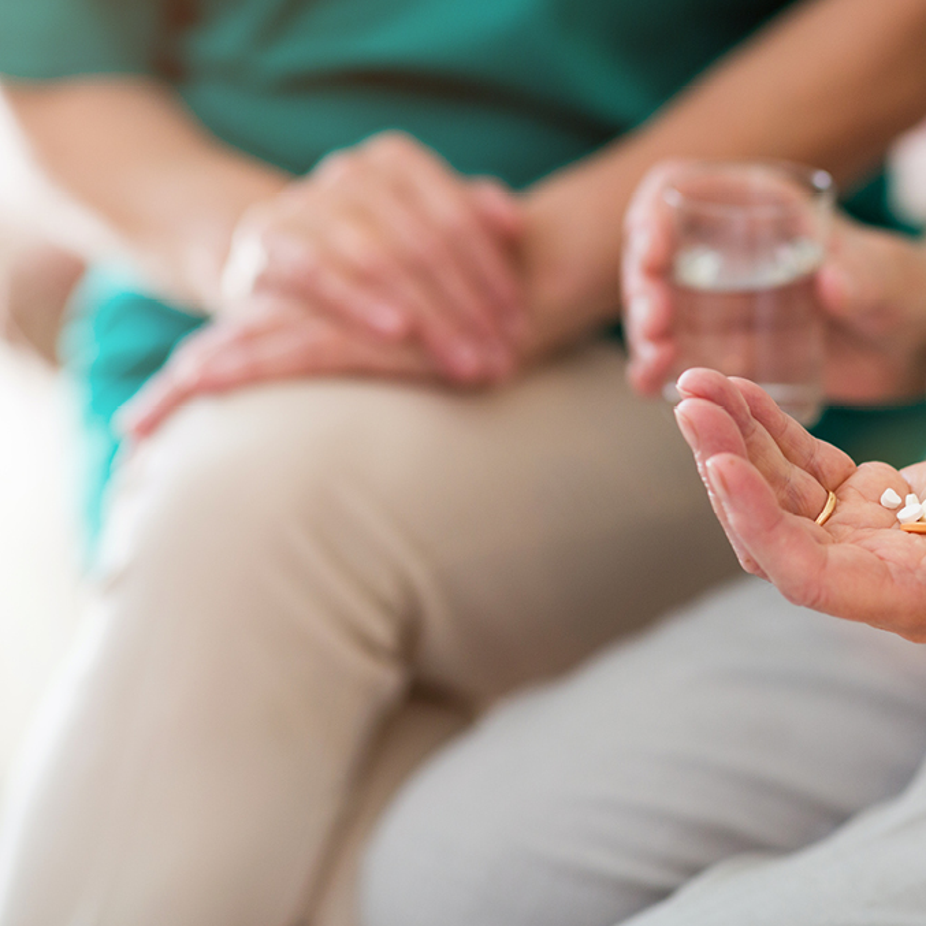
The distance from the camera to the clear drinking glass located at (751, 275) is 65.8 cm.
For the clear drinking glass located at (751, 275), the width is 5.7 cm.
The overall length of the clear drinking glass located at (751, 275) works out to 10.2 cm.
